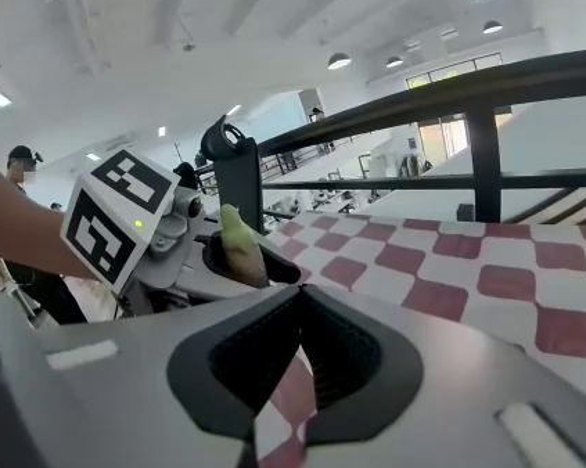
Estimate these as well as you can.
The distance between the lens and the railing at (484, 94) is 244 mm.
The distance between the lens and the spot at (344, 283) is 380 mm.
The distance between the lens and the spot at (387, 280) is 343 mm.
The distance between the lens and the spot at (194, 15) is 2168 mm.
The distance between the lens and the spot at (333, 49) is 4035 mm.
The distance between the lens and the spot at (176, 266) is 148 mm.
Measured from the camera, the spot at (376, 240) is 451 mm away.
Along the camera's viewing axis, the spot at (488, 177) is 337 mm out.
